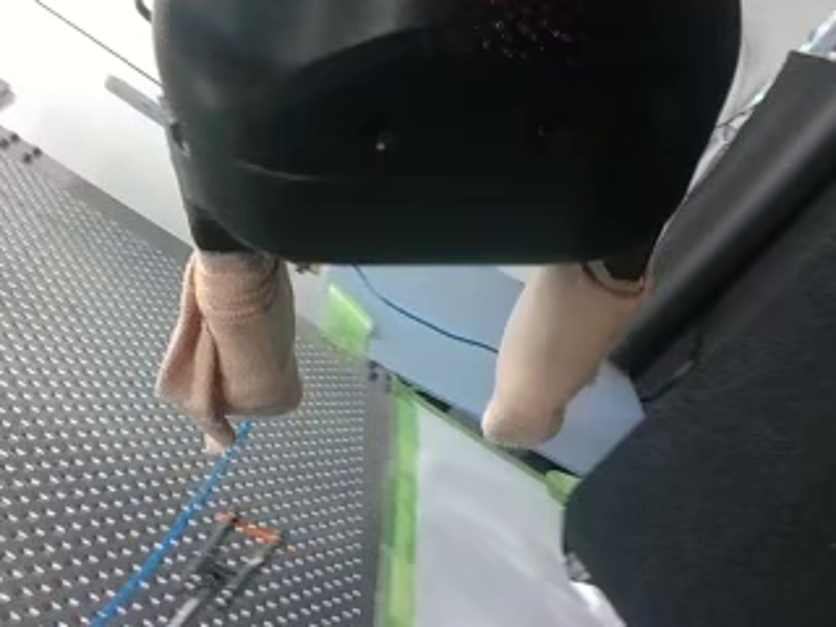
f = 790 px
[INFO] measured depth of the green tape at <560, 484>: 1.144 metres
